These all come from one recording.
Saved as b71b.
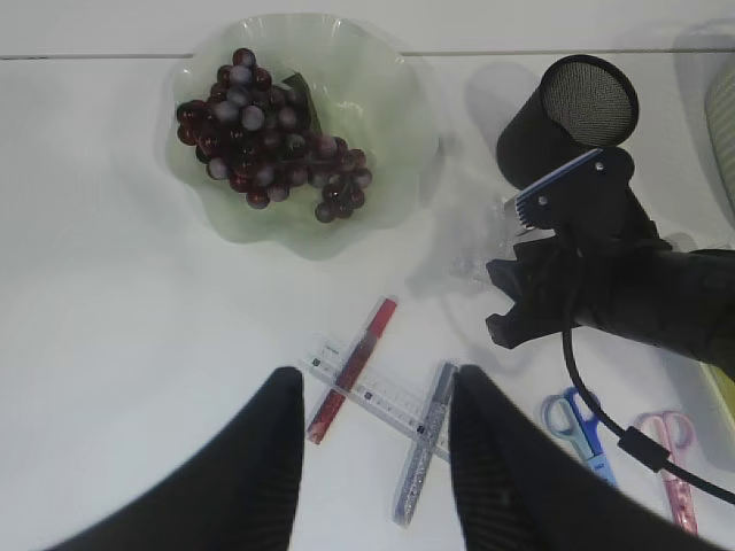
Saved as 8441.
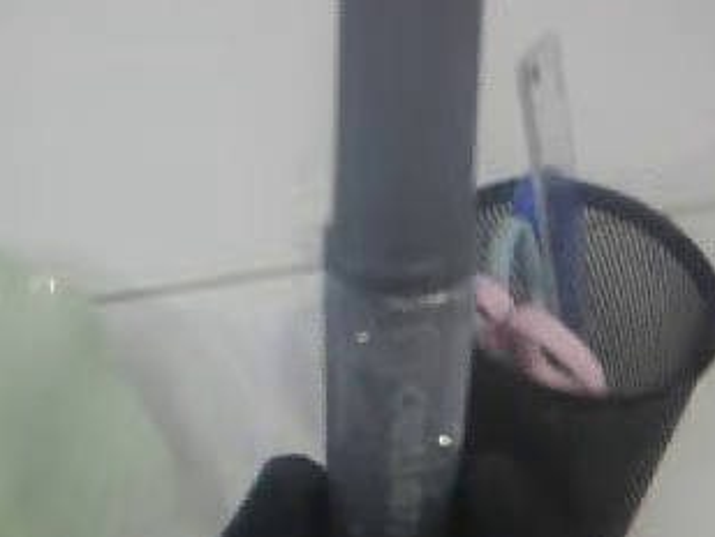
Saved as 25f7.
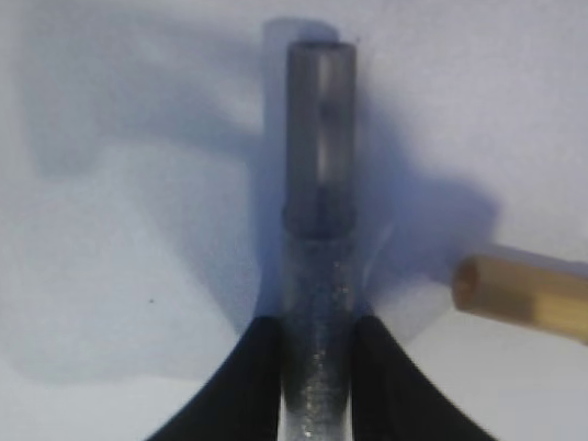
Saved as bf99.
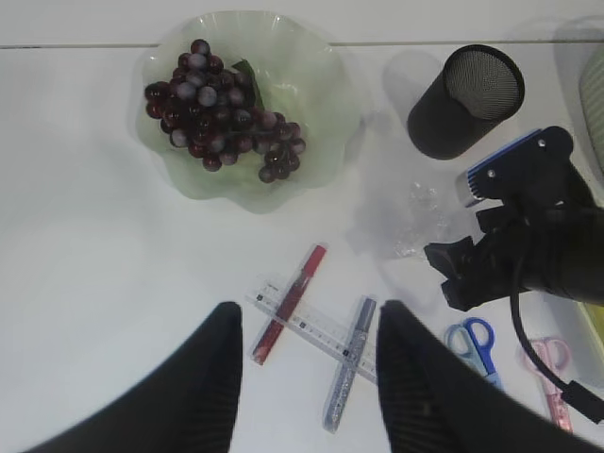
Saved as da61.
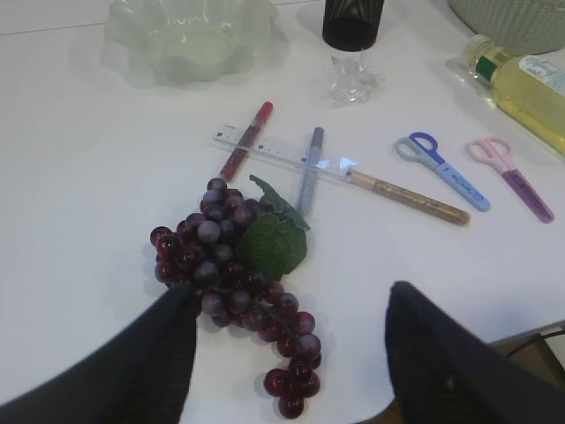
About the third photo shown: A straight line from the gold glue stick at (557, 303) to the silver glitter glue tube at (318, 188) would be 0.054 metres long.
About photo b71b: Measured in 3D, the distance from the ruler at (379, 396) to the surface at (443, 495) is 0.092 metres.
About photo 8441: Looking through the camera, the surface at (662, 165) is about 0.504 metres away.
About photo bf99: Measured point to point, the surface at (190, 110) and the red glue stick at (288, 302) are 0.208 metres apart.
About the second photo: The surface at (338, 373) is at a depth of 0.105 metres.
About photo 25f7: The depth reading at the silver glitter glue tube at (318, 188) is 0.096 metres.
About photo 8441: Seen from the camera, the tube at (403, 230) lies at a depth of 0.097 metres.
